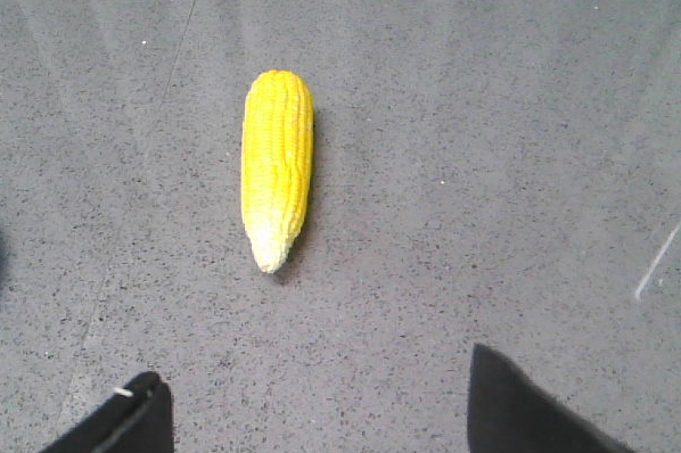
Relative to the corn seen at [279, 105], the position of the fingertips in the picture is lower.
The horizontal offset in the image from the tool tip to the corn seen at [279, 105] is 2.9 cm to the left.
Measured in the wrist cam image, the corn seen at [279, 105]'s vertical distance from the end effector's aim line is 3.0 cm up.
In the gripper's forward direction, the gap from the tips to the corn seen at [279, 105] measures 31.3 cm.
